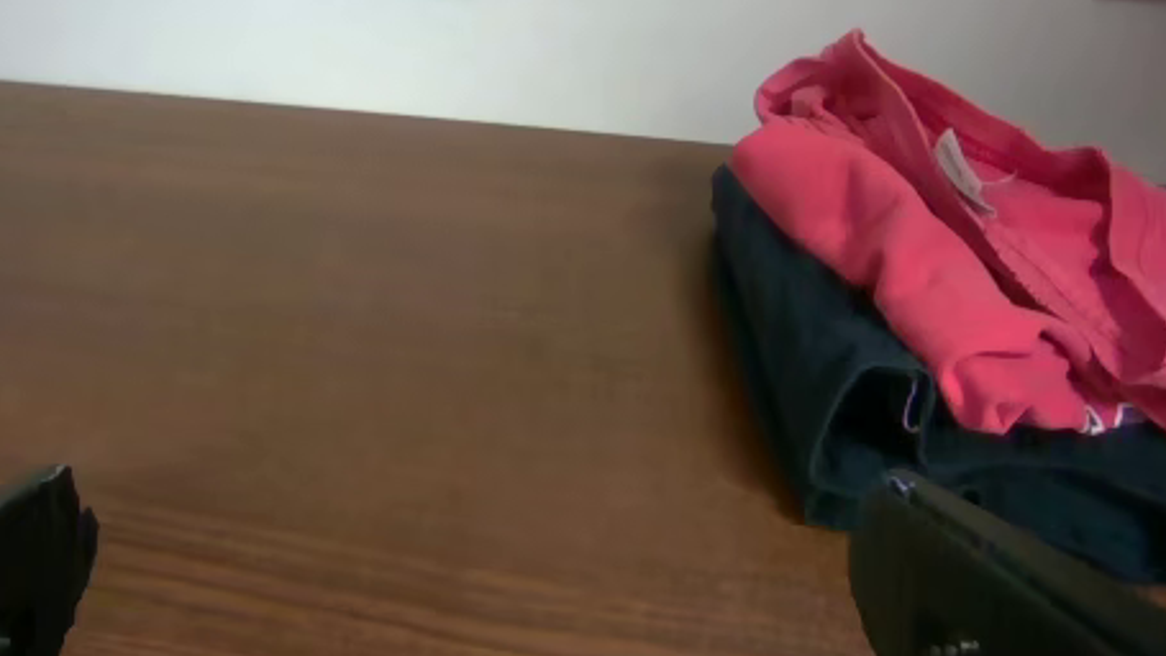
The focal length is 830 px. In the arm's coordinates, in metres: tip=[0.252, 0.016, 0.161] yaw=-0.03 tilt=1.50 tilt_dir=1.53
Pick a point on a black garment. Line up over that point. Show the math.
Black garment: pixel (1123, 498)
Going straight down, the gripper lands: below the image
Offset right in the image ~ 0.242 m
Offset up in the image ~ 0.145 m
Image right, in the arm's axes = (cos(yaw), sin(yaw)) = (cos(-0.03), sin(-0.03)) = (1.000, -0.030)
Image up, in the arm's axes = (-sin(yaw), cos(yaw)) = (0.030, 1.000)
Move = offset right * image right + offset up * image up = 0.242 * (1.000, -0.030) + 0.145 * (0.030, 1.000) = (0.246, 0.138) m
New position = tip + move = (0.252, 0.016) + (0.246, 0.138) = (0.498, 0.154) m
Distance to move = sqrt(0.246**2 + 0.138**2) = 0.282 m
Lined up before the move (within 0.02 m)? 0.282 >= 0.02, so no
